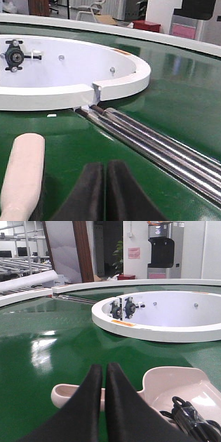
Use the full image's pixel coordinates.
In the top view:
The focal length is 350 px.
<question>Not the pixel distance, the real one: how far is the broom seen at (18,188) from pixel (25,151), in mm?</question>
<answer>Approximately 79 mm.</answer>
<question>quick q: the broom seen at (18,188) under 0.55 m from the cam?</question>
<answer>yes</answer>
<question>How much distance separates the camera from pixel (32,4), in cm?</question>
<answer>Close to 199 cm.</answer>
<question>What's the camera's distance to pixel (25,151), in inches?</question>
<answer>It's roughly 16 in from the lens.</answer>
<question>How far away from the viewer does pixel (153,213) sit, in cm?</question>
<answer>About 8 cm from the camera.</answer>
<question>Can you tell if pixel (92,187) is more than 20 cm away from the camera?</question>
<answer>no</answer>
